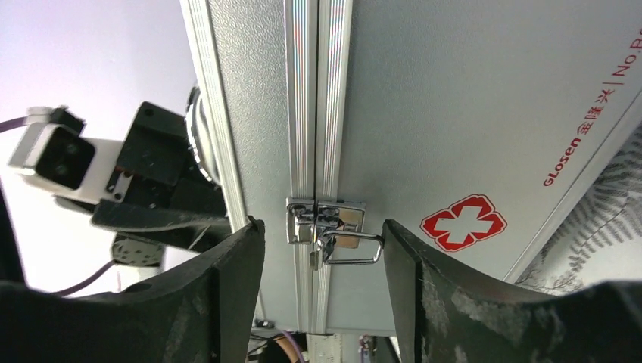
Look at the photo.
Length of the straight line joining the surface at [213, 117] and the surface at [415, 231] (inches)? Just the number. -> 4.6
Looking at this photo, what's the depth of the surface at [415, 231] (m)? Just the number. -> 0.178
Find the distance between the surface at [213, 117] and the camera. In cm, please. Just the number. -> 12.6
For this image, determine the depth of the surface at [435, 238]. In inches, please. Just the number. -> 7.2
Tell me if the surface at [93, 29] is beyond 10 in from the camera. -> yes
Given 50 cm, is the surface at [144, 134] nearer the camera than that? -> yes
